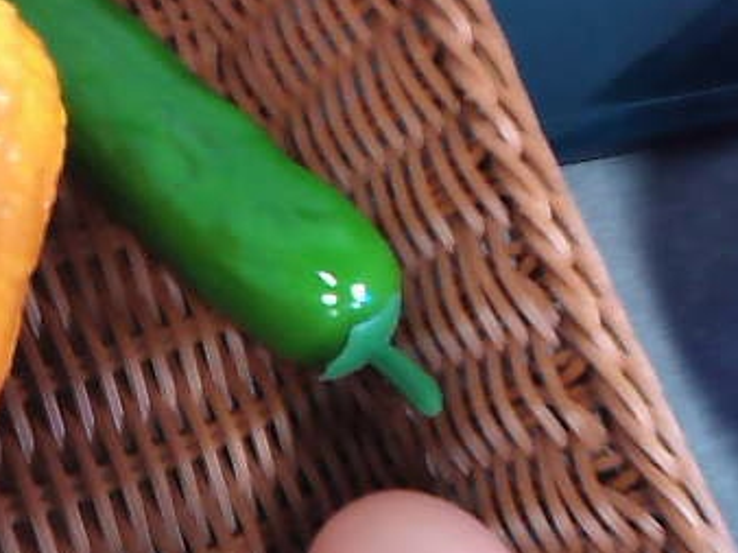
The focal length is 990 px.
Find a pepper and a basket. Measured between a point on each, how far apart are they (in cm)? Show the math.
Pepper: pixel (274, 248), depth: about 17.6 cm
Basket: pixel (162, 457), depth: about 19.3 cm
Offset across the image: about 4.6 cm
Depth offset = 19.3 - 17.6 = 1.7 cm
Straight-line distance = sqrt(offset across the image^2 + depth offset^2) = sqrt(4.6^2 + 1.7^2) = 4.9 cm
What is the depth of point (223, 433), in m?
0.198
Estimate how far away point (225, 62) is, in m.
0.218
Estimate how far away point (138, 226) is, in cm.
18.3
